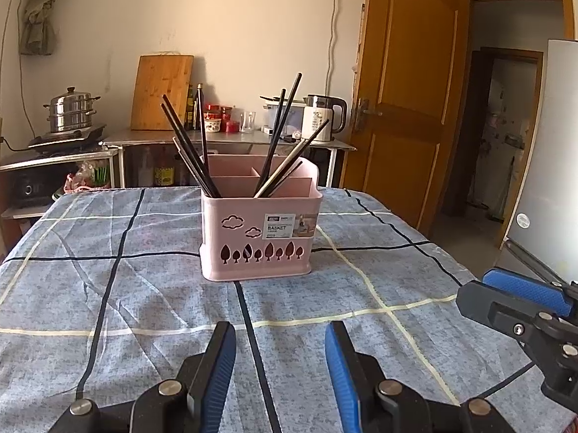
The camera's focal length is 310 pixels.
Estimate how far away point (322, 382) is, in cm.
26.0
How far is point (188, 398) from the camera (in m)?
0.074
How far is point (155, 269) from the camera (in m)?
0.382
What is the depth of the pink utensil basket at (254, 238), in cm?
38.9
